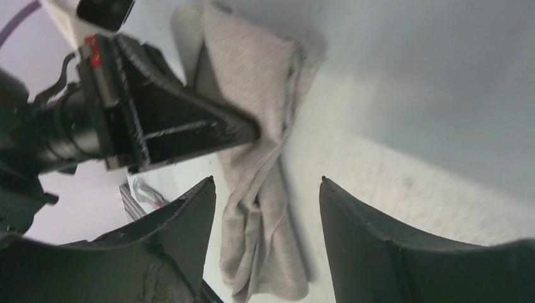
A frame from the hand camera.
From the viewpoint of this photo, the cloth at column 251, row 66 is 16.8 centimetres away.
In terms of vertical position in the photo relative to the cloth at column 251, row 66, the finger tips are further down.
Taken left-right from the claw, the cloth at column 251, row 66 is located 1.0 centimetres left.
